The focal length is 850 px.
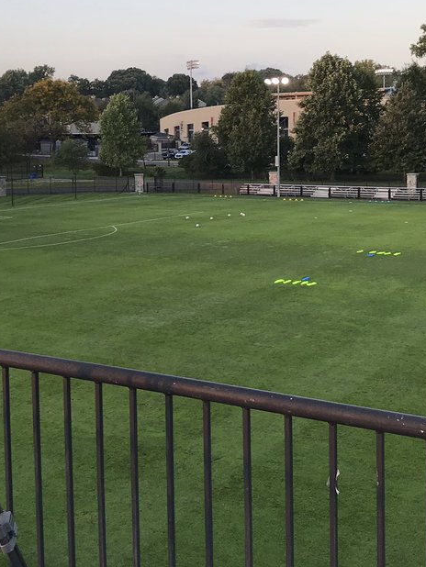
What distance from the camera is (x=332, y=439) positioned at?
8.50 feet

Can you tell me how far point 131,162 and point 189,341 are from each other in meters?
54.5

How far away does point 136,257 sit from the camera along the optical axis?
81.6 ft

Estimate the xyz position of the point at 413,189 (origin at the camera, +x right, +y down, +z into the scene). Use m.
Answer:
(11.92, -5.61, 50.60)

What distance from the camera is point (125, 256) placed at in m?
25.1

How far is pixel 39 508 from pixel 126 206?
39850 mm

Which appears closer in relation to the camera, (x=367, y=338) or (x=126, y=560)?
(x=126, y=560)

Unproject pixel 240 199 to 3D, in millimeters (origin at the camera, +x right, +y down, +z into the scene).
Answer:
(1557, -4845, 48833)

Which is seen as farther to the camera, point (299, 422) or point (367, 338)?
point (367, 338)

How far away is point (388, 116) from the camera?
57025mm

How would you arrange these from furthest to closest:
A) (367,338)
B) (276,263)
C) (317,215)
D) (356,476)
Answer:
(317,215), (276,263), (367,338), (356,476)

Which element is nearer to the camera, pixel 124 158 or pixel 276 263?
pixel 276 263

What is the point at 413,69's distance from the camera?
198ft

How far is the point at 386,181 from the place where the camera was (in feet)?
194

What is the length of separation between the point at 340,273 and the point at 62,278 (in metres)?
6.95

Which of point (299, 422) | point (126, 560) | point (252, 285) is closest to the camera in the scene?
point (126, 560)

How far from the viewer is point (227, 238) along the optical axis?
29475mm

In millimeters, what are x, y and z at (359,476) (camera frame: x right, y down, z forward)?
(1459, 1914, 8742)

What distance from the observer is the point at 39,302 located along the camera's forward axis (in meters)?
18.1

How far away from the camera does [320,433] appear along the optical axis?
993 cm

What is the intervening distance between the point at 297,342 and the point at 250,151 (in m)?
49.1

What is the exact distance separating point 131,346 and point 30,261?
34.8 ft

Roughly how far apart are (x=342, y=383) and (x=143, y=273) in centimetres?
1046
